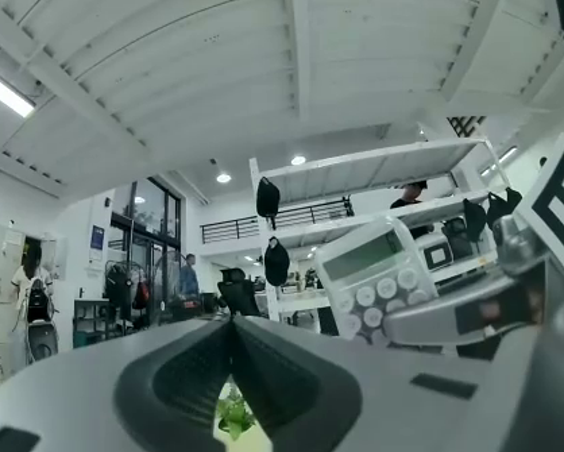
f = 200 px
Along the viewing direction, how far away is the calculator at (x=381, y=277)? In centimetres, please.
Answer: 17.1 centimetres
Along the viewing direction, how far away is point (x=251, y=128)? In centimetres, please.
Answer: 207.6 centimetres
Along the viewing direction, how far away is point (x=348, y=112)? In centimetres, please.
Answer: 211.9 centimetres
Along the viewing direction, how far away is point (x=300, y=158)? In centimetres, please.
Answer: 675.2 centimetres
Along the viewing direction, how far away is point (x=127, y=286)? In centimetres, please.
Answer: 308.1 centimetres
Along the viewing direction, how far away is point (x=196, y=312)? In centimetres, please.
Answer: 124.4 centimetres
